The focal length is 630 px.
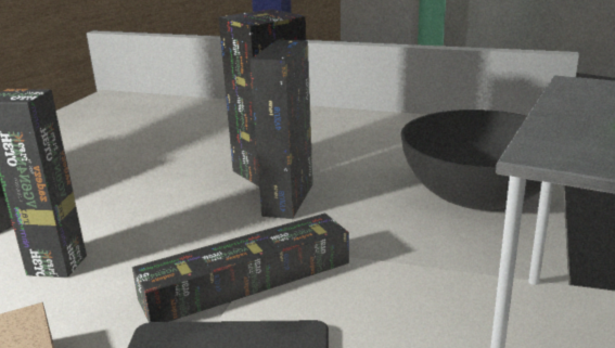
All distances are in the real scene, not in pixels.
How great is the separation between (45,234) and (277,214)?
240mm

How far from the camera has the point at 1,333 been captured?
0.47m

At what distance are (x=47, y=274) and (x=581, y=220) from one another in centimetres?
176.9

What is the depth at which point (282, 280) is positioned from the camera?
1.903 ft

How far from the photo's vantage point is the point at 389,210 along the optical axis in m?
0.71

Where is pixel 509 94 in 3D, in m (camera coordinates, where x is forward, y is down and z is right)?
(0.958, -0.121, 0.308)

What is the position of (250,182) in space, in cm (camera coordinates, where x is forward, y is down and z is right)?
(79.6, 1.1, -7.3)

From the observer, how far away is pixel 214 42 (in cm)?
108.8

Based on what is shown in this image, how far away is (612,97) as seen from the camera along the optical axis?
0.46m

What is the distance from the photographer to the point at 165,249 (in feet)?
2.14

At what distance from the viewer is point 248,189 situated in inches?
30.64

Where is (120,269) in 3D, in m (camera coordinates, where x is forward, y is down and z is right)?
(0.620, 0.094, -0.184)

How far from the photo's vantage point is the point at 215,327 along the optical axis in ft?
1.69

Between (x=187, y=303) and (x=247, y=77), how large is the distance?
0.968 ft

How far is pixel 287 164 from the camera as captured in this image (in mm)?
675
